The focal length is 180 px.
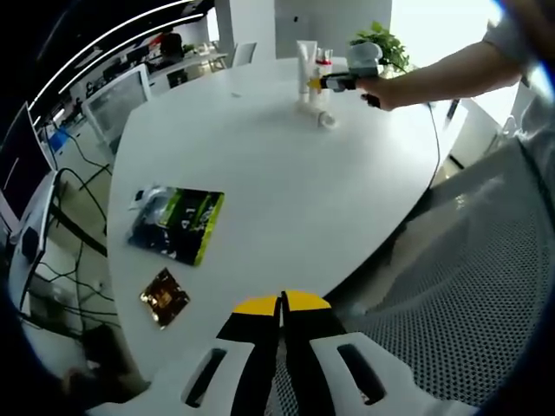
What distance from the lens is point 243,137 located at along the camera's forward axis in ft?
1.164

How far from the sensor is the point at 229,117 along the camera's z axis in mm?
414

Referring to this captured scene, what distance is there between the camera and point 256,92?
51.8 centimetres

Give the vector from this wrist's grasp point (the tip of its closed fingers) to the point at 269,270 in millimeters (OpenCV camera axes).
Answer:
(-11, 22, 78)

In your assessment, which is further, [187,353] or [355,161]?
[355,161]

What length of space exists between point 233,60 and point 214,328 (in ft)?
6.083

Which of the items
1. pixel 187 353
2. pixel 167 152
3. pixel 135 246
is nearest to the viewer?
pixel 187 353

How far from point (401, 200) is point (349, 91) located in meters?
0.499

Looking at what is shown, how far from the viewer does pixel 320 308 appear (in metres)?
0.085

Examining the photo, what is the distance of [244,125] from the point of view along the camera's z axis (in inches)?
15.11

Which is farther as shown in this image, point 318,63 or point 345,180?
point 318,63

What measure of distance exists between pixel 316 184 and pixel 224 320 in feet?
0.733

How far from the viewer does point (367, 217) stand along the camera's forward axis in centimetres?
23.7

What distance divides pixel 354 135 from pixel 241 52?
1660 millimetres

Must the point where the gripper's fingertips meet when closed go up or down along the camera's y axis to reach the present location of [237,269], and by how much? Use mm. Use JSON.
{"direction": "down", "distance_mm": 21}

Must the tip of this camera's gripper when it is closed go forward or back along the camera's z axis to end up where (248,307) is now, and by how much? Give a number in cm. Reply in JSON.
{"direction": "back", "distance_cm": 3.4}

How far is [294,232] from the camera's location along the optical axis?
229 mm

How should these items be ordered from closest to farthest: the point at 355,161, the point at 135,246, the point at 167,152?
the point at 135,246, the point at 355,161, the point at 167,152

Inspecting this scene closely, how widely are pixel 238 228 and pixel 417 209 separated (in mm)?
282

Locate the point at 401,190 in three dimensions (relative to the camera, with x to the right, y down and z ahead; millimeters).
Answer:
(206, -30, 264)

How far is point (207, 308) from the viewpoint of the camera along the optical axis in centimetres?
17.7

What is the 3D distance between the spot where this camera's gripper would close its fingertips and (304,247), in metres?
0.098

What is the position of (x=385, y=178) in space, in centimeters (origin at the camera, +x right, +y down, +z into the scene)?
(18.1, -5.2, 28.0)

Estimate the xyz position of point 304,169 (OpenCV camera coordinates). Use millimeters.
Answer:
(39, -62, 293)

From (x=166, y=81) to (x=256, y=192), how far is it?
2365 millimetres

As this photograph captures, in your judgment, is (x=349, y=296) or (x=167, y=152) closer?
(x=349, y=296)

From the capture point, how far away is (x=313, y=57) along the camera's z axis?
0.346 meters
